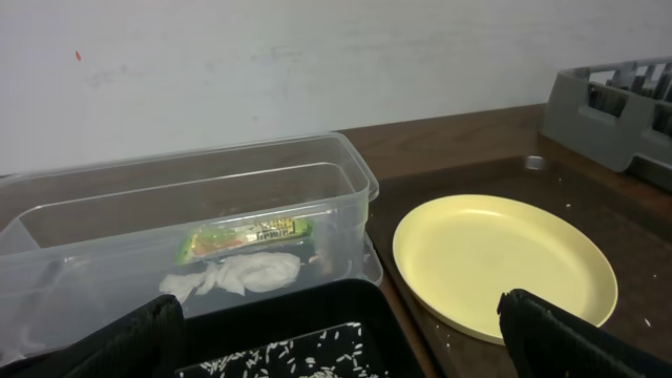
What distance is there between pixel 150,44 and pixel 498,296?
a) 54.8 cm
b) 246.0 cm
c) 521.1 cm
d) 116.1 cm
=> a)
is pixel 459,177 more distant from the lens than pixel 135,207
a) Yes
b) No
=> a)
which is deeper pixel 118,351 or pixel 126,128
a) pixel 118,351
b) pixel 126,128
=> b)
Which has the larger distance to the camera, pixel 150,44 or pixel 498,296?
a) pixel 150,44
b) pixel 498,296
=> a)
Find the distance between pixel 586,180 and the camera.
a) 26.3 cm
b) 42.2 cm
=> b)
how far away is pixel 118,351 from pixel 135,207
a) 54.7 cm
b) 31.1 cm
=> b)
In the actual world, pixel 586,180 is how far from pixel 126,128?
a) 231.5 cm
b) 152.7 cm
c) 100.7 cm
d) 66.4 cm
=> d)
